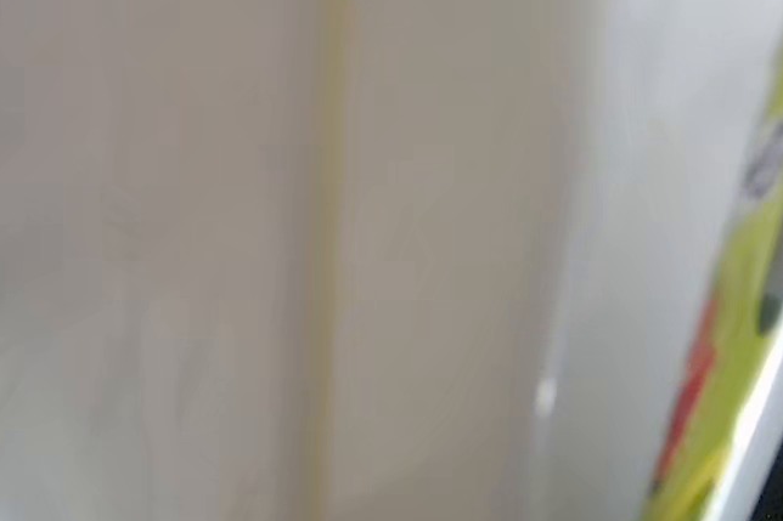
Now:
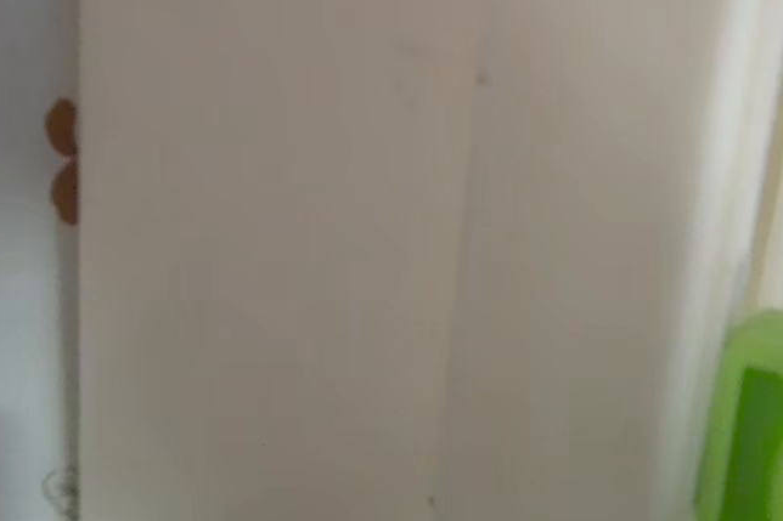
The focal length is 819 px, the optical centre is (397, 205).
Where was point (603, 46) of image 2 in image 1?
out of view
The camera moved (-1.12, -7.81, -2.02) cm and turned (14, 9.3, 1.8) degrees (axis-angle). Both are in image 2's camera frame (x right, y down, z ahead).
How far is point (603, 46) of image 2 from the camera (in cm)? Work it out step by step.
Same point in image 1: out of view, so can't triangulate
Depth ≈ 6.2 cm
